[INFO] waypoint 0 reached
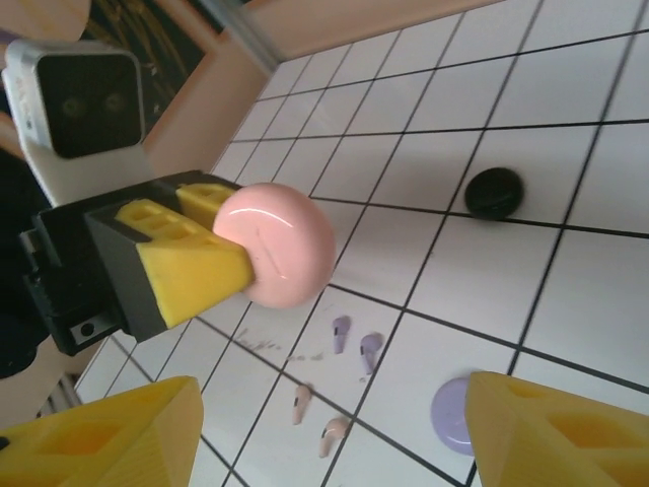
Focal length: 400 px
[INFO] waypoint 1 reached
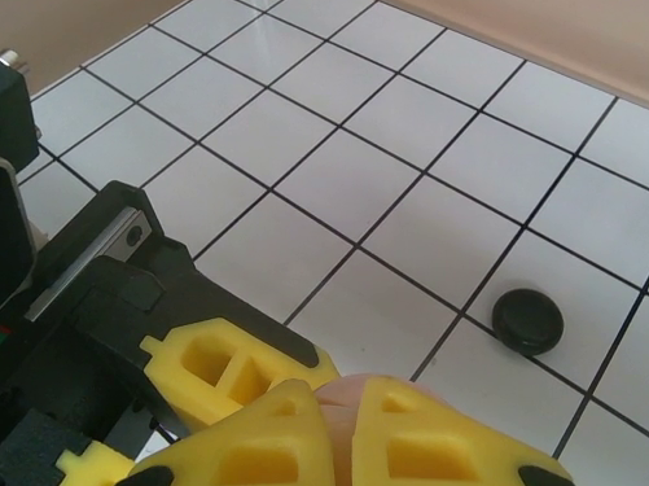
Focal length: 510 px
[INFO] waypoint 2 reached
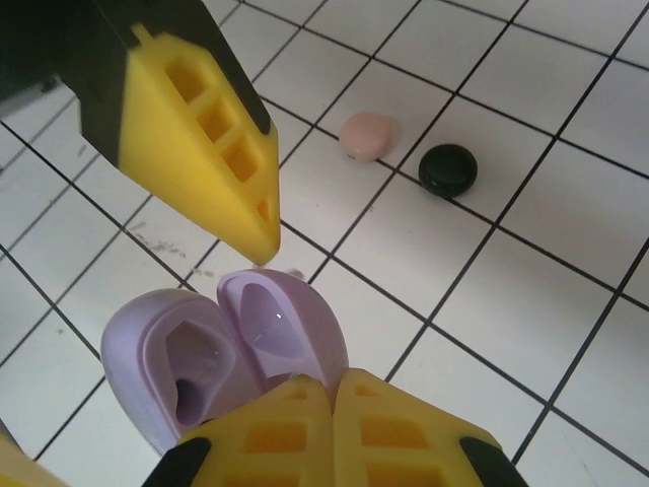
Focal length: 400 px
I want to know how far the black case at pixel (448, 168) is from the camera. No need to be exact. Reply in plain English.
Estimated at 34 cm.
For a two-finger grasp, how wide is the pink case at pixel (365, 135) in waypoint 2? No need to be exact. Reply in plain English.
I'd say 5 cm.
